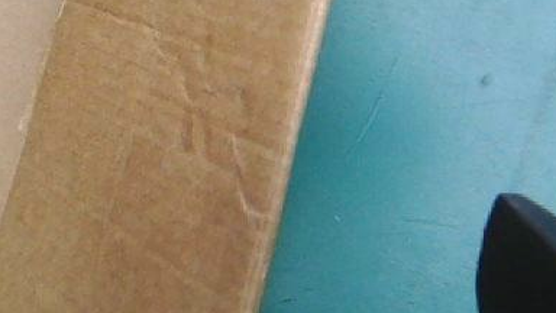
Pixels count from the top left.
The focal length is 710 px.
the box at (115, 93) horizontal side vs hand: left
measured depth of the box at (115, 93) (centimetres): 19.2
